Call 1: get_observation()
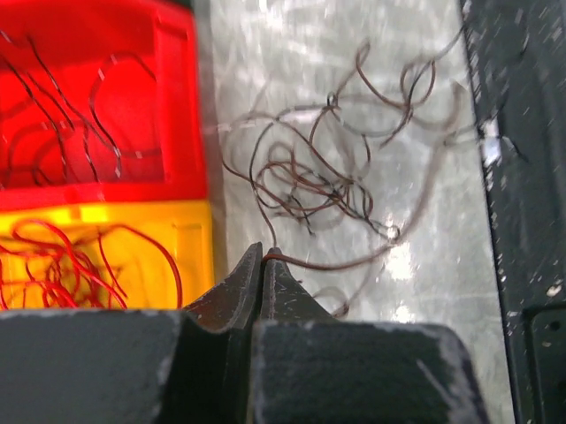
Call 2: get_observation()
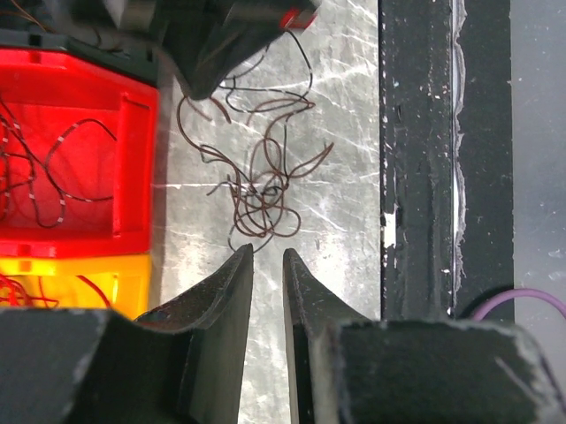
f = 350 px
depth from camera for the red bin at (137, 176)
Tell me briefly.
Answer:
24.3 cm from the camera.
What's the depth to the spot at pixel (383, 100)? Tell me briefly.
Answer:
Its depth is about 29.6 cm.
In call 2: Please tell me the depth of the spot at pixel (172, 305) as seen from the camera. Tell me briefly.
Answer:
The depth is 8.5 cm.
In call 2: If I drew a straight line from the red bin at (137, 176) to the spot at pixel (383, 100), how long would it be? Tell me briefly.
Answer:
20.9 cm or so.
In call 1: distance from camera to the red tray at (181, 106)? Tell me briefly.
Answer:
21.4 cm.
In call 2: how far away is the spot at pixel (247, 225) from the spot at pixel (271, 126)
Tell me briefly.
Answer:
About 8.5 cm.
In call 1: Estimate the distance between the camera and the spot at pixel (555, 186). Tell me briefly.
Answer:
Approximately 23.1 cm.
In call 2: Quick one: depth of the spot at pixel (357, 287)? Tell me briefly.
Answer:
Depth: 29.7 cm.
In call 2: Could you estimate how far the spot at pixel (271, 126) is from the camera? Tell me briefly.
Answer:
Estimated at 28.9 cm.
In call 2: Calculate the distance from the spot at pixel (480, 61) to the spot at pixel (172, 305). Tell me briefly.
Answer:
approx 33.3 cm
